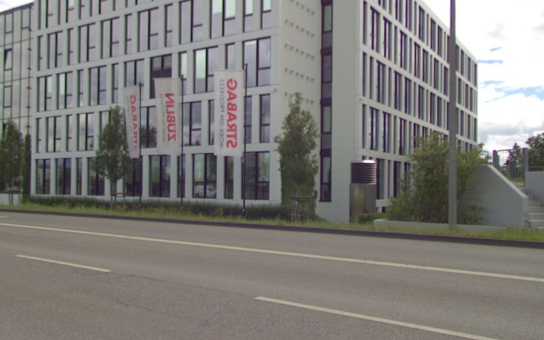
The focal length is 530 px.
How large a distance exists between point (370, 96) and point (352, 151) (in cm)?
479

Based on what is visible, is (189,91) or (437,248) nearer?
(437,248)

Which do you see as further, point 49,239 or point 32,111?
point 32,111

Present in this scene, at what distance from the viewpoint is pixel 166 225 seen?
53.8ft

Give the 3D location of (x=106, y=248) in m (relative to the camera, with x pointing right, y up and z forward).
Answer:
(-3.49, -1.61, 11.00)

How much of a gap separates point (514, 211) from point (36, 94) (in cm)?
4054

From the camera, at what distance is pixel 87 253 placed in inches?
404

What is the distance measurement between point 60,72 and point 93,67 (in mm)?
4183

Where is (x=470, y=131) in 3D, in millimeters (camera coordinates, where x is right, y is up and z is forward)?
(24826, 4765, 69266)

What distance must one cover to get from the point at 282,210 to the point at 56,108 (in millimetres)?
23907

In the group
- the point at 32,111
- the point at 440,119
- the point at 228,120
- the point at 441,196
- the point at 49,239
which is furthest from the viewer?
the point at 440,119

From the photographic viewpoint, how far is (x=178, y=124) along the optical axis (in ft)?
91.6

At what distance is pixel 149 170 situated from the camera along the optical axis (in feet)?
125

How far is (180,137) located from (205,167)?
819 centimetres

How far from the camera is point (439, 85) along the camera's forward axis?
56.3 metres

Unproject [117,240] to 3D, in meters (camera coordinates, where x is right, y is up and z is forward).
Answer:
(-3.75, -1.67, 12.65)

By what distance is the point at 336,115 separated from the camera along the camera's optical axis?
3733cm

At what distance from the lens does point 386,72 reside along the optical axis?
136 feet

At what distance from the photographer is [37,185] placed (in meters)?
45.1

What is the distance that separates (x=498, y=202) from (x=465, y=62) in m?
54.0

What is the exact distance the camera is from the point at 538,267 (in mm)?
8345

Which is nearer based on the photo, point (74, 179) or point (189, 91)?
point (189, 91)

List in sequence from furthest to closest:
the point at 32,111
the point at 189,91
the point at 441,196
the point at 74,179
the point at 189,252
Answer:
the point at 32,111, the point at 74,179, the point at 189,91, the point at 441,196, the point at 189,252
